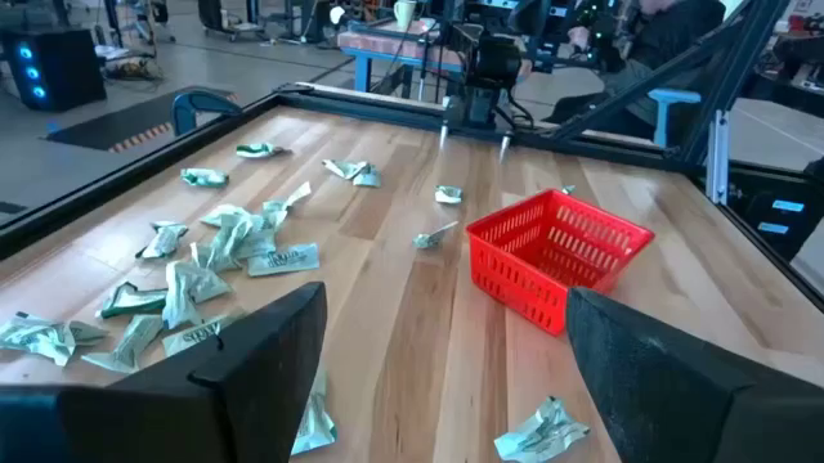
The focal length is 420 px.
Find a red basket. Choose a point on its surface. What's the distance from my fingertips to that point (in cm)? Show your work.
Where the fingertips would meet: at (453, 308), depth ≈ 11.0 cm
Red basket: at (550, 245), depth ≈ 45.2 cm
Ahead = object depth - fingertip depth = 45.2 - 11.0 = 34.2 cm
Right of the fingertips ≈ 13.6 cm
Down from the fingertips ≈ -0.8 cm
Distance = √(ahead² + right² + down²) = √(34.2² + 13.6² + (-0.8)²) = 36.8 cm
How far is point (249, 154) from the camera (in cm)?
56.0
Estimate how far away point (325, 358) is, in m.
0.29
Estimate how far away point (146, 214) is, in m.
0.42
